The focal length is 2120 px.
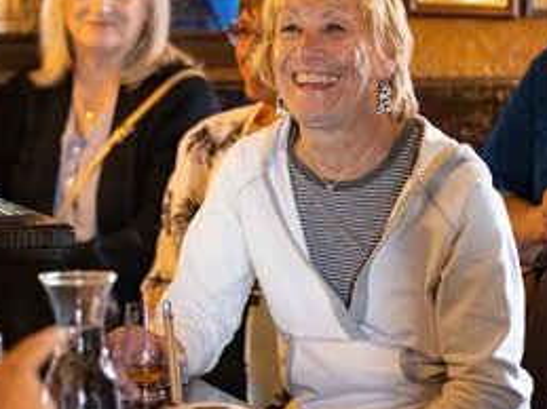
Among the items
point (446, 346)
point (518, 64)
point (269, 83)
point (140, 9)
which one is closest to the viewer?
point (446, 346)

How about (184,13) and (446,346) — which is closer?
(446,346)

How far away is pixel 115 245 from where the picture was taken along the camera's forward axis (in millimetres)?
5098

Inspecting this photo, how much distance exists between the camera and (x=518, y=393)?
3.55m

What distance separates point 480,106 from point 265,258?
2996 mm

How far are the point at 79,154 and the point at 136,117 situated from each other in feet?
0.62

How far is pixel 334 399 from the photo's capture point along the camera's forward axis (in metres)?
3.65

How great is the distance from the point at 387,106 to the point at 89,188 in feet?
5.57

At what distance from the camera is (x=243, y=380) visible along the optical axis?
180 inches

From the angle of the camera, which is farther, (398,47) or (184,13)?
(184,13)

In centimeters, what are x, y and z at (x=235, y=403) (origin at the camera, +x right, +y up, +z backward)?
(-6, -31, -333)

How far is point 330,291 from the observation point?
12.0 ft

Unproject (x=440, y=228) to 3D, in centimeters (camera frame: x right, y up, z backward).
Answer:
(28, -4, -363)

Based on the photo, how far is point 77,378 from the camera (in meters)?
2.68

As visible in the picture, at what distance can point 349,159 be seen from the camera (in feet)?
12.5

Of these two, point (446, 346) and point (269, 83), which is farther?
point (269, 83)

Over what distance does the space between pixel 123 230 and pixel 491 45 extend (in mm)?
1891

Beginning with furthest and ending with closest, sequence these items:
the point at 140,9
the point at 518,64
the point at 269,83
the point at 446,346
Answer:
the point at 518,64 → the point at 140,9 → the point at 269,83 → the point at 446,346

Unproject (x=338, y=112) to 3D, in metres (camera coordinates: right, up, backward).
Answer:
(0.12, 0.16, -3.77)

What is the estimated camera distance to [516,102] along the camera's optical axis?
4.54 meters

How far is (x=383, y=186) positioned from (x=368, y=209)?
0.16ft

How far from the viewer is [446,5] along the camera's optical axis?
261 inches

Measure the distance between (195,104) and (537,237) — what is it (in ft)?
4.65
